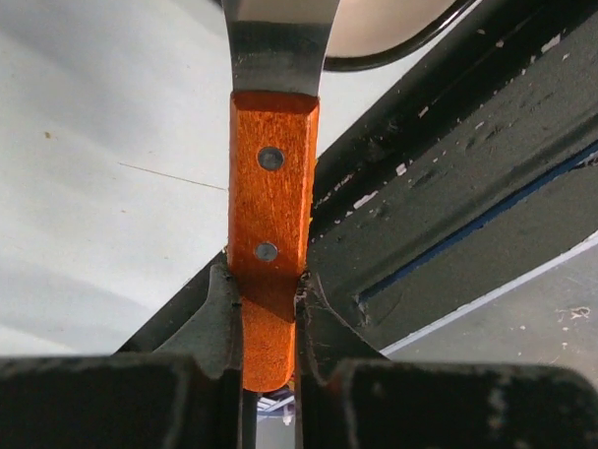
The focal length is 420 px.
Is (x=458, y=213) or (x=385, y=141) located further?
(x=458, y=213)

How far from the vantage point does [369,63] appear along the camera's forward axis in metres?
0.165

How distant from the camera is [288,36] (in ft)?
0.311

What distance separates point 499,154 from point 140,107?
166mm

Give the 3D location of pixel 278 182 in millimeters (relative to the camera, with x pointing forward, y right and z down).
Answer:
(108, -5, -11)

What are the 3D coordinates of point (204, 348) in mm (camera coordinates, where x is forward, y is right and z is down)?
(79, -18, 23)

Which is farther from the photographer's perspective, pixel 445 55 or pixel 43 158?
pixel 43 158

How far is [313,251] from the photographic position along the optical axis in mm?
246

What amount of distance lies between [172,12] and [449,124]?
0.126 metres

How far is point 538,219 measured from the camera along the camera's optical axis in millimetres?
230

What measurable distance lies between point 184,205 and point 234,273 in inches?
4.33

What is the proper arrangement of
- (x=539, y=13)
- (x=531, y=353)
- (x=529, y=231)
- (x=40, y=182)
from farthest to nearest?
(x=531, y=353)
(x=529, y=231)
(x=40, y=182)
(x=539, y=13)

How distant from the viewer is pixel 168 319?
31.3cm

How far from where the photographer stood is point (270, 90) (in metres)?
0.103

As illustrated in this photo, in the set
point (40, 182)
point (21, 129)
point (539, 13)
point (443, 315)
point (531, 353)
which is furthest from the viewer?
point (531, 353)

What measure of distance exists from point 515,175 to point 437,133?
49 millimetres

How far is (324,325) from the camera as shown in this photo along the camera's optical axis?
9.3cm

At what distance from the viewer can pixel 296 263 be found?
12.1 centimetres

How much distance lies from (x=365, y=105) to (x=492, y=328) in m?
0.208

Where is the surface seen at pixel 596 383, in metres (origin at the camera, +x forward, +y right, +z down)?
(0.378, 0.260, 0.139)

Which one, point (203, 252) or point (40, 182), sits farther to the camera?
point (203, 252)

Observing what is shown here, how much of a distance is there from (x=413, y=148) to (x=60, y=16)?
15.8cm

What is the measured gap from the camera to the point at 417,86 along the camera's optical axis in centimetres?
18.4
